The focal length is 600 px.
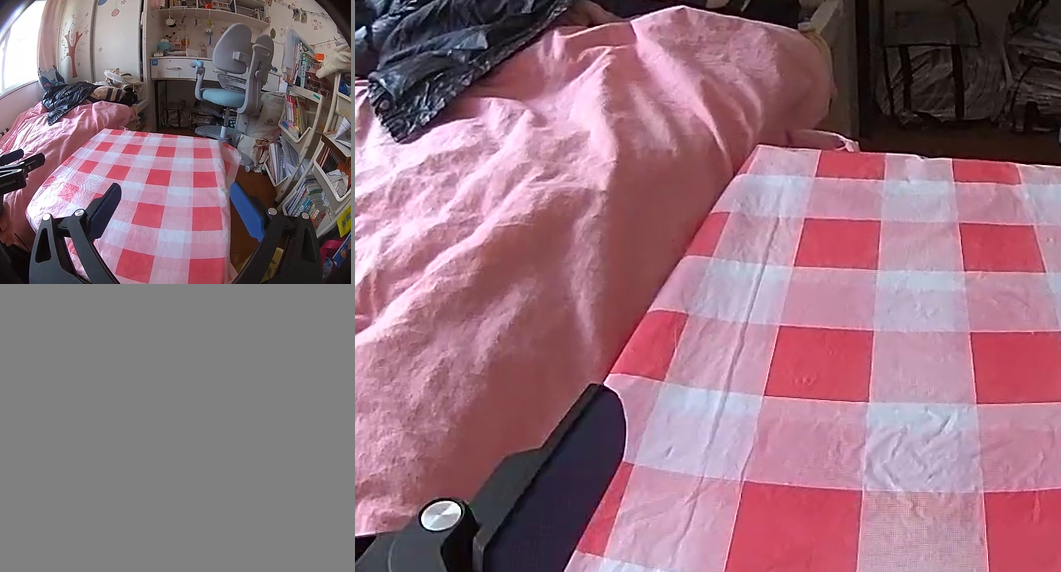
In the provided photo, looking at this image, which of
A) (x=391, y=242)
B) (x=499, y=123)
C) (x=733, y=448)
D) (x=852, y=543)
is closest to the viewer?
(x=852, y=543)

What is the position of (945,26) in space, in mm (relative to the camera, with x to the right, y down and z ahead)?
(596, -676, 1361)

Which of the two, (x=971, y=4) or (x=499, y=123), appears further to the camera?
(x=971, y=4)

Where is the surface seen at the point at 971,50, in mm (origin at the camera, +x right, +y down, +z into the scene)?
(635, -585, 1299)

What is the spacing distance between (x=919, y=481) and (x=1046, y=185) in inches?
11.46

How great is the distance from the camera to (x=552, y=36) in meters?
0.624

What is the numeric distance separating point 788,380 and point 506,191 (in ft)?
0.844

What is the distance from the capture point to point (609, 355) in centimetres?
36.4

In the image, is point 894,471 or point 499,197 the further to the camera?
point 499,197

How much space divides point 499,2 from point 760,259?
54.8 cm

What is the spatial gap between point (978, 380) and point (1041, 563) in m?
0.114

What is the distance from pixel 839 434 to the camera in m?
0.296

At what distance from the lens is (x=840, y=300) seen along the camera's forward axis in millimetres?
371

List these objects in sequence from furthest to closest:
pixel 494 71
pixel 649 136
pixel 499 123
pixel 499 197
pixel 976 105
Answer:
pixel 976 105, pixel 494 71, pixel 499 123, pixel 649 136, pixel 499 197

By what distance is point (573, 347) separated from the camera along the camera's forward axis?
1.179 feet

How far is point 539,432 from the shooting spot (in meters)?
0.318

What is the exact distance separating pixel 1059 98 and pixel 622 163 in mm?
1268

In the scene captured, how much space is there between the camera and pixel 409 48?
2.419ft

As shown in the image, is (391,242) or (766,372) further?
(391,242)

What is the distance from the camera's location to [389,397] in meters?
0.297

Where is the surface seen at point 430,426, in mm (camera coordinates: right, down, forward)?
(-151, 76, 291)

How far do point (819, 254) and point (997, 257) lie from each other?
124 millimetres

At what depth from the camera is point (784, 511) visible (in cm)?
26.8
